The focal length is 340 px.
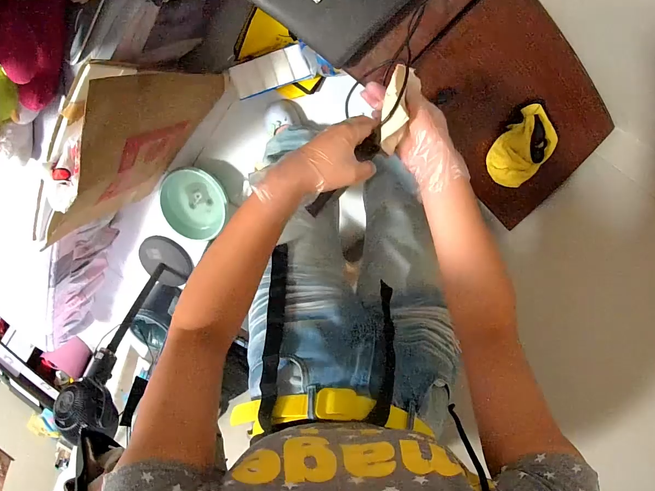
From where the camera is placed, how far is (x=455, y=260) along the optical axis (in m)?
0.368

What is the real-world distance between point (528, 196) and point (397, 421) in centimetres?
55.2

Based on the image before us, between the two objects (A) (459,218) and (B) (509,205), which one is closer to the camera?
(A) (459,218)

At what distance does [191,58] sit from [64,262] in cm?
102.1

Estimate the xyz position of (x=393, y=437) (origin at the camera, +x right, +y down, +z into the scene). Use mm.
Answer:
(53, 166, 251)

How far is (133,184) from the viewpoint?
0.992 metres

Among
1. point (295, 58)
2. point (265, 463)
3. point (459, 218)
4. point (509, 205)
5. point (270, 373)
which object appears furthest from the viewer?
point (295, 58)

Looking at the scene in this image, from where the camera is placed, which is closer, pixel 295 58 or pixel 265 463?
pixel 265 463

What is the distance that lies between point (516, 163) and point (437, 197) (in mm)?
332

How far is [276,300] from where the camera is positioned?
0.553 metres

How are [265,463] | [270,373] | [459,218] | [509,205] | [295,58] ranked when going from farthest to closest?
[295,58] → [509,205] → [270,373] → [459,218] → [265,463]

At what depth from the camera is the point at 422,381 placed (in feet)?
1.451

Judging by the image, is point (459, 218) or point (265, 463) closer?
point (265, 463)

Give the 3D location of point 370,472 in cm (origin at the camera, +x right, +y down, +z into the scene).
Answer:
(2.8, 17.1, 20.9)

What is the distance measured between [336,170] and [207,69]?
0.762 m

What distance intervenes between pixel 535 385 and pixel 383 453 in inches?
6.82

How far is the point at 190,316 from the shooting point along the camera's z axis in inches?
12.94

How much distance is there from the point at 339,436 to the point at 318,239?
441mm

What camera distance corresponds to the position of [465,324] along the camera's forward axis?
0.350 m

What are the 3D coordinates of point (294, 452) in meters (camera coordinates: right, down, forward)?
(-0.029, 0.166, 0.232)

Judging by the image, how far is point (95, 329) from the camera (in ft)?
6.299

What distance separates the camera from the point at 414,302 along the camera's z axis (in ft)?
1.853

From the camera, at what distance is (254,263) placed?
0.342m
